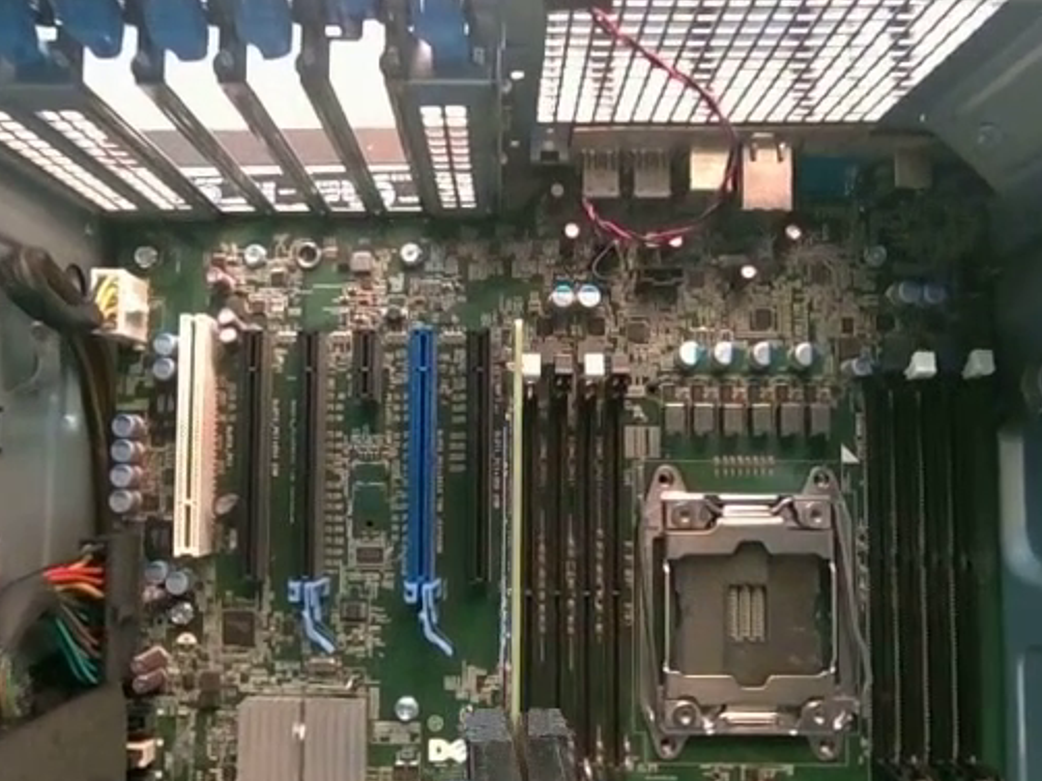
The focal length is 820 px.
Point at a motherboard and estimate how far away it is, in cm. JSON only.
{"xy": [659, 492], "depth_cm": 29.4}
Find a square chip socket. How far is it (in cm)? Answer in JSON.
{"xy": [753, 639], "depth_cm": 28.9}
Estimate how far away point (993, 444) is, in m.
0.294
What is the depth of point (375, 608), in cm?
29.6
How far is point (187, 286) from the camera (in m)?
0.306
